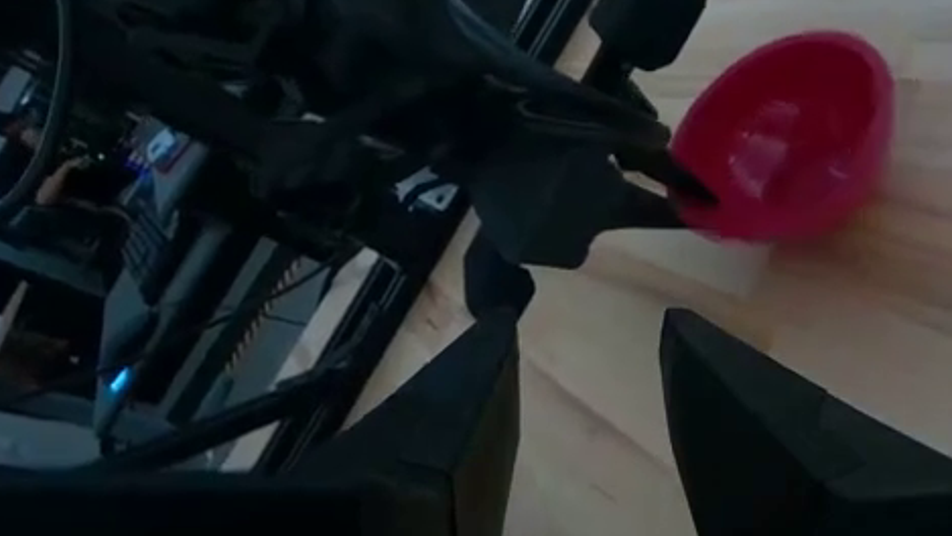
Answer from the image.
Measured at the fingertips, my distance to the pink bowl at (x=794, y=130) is 26.4 centimeters.
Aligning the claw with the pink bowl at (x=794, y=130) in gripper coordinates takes 12.3 centimeters to the right and 2.2 centimeters down.
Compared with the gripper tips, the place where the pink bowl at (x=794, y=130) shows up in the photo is higher.
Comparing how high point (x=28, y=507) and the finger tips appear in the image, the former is lower.
